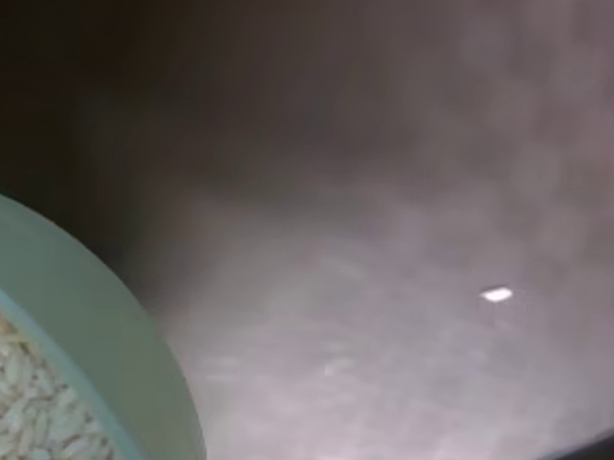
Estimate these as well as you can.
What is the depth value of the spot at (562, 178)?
19.2 cm.
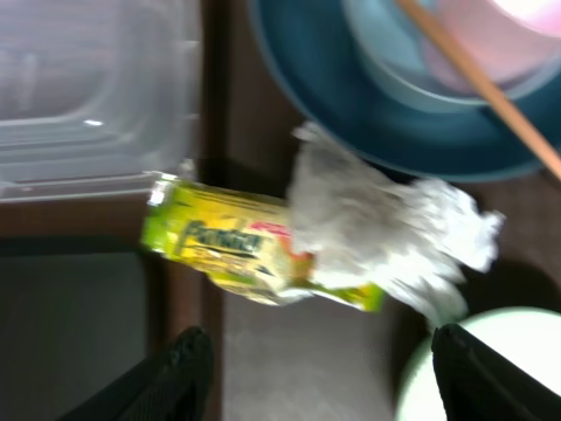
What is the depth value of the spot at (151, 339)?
21.9 cm.
